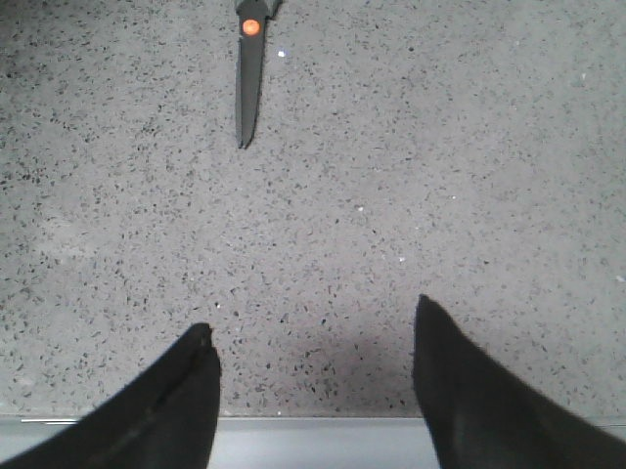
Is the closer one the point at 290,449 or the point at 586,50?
the point at 290,449

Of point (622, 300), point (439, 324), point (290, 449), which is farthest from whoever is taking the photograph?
point (622, 300)

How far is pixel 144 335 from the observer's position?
218 millimetres

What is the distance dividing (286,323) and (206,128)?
116 mm

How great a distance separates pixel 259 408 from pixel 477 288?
0.122 metres

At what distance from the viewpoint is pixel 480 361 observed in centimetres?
9.0

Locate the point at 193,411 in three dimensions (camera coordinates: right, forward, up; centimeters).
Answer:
(-2.3, 9.4, -3.7)

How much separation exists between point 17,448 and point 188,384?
154 mm

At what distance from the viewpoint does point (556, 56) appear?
31.9 centimetres

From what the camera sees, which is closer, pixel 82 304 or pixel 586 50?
pixel 82 304

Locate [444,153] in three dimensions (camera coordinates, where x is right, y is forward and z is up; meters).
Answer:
(0.077, 0.277, 0.040)

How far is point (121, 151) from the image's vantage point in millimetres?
254

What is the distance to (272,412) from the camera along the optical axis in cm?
21.2

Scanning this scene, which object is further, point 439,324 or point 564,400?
point 564,400

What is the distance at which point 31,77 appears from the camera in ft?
0.872

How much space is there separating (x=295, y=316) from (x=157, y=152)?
11.3cm

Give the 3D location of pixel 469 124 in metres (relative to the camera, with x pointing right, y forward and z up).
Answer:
(0.094, 0.287, 0.059)

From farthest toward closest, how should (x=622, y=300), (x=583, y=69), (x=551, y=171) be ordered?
1. (x=583, y=69)
2. (x=551, y=171)
3. (x=622, y=300)

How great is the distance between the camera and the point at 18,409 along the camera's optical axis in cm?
20.1

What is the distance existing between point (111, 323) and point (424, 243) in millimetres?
157

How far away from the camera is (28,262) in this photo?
0.225 meters

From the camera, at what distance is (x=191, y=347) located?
3.87 inches
